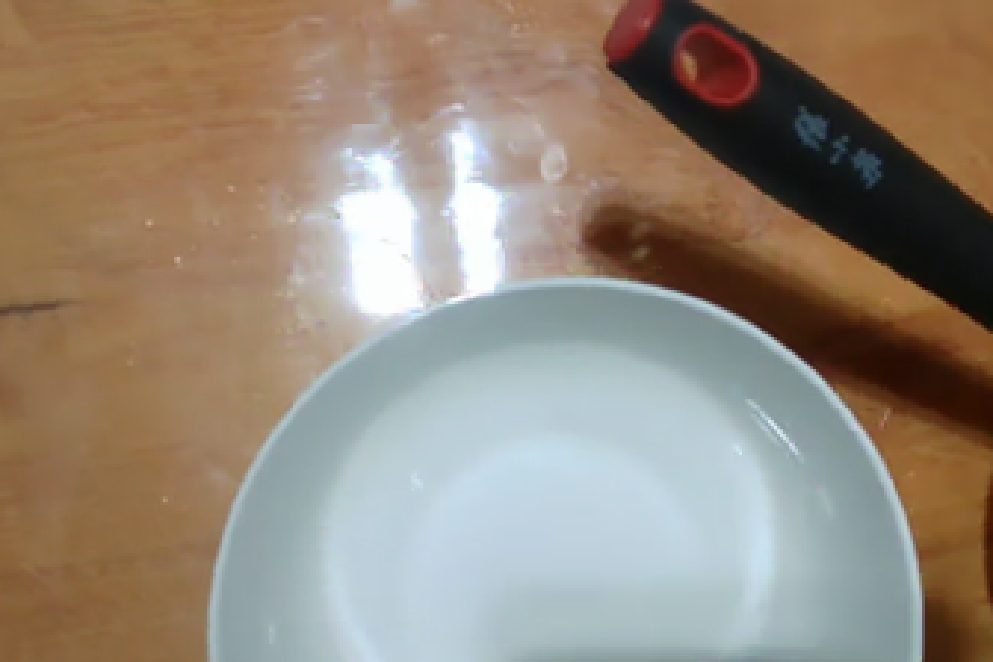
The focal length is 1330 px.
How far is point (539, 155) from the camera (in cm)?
42.5
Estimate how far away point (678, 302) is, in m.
0.339
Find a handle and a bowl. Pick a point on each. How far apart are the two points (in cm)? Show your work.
Handle: pixel (929, 217), depth: about 25.8 cm
Bowl: pixel (568, 515), depth: about 41.5 cm
Gap in the image plane: about 9.6 cm
Depth gap = 41.5 - 25.8 = 15.7 cm
Straight-line distance = sqrt(gap in the image plane^2 + depth gap^2) = sqrt(9.6^2 + 15.7^2) = 18.4 cm
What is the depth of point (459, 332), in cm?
36.1
